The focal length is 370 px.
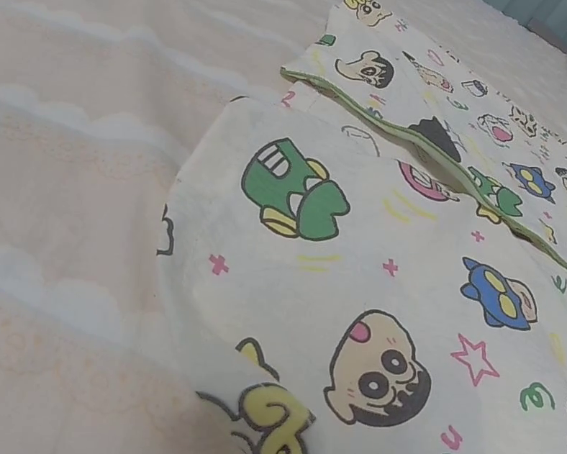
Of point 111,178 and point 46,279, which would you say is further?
point 111,178

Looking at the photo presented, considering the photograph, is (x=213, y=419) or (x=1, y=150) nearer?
(x=213, y=419)

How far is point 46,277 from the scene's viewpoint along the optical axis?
0.356ft

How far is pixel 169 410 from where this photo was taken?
0.319 feet

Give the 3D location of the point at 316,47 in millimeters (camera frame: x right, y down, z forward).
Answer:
(23, -130, 260)

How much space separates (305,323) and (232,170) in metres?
0.066

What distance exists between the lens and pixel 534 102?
44.6 centimetres

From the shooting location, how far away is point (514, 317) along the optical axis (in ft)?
0.535

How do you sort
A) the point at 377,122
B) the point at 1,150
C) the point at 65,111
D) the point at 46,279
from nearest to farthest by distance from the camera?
the point at 46,279 < the point at 1,150 < the point at 65,111 < the point at 377,122

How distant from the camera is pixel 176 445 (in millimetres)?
92

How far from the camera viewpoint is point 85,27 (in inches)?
7.85

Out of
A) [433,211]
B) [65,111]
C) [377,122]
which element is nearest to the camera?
[65,111]

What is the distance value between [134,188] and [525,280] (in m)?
0.206

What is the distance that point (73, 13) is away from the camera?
0.676ft

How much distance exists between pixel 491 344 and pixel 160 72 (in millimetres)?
213

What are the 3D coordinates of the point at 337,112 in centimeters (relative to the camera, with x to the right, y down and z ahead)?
(3.1, -6.7, 21.2)

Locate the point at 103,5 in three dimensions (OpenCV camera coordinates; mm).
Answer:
(-119, -150, 220)

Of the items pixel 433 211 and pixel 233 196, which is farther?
pixel 433 211

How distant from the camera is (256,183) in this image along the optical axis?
0.151m

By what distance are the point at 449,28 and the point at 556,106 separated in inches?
8.70

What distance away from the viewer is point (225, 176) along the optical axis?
144mm

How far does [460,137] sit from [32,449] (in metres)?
0.305

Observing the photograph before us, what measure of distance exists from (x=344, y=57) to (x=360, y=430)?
244 millimetres
